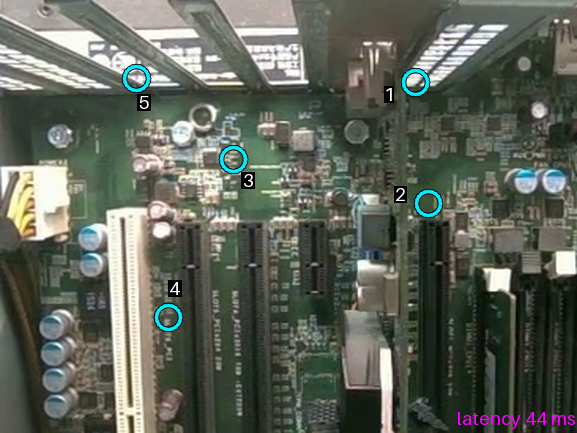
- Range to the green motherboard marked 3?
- 21.4 centimeters
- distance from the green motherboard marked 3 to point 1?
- 6.6 centimeters
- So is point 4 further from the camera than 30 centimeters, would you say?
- no
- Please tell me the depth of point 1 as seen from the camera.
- 19.0 centimeters
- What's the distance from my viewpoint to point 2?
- 21.1 centimeters
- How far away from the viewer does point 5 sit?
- 19.3 centimeters
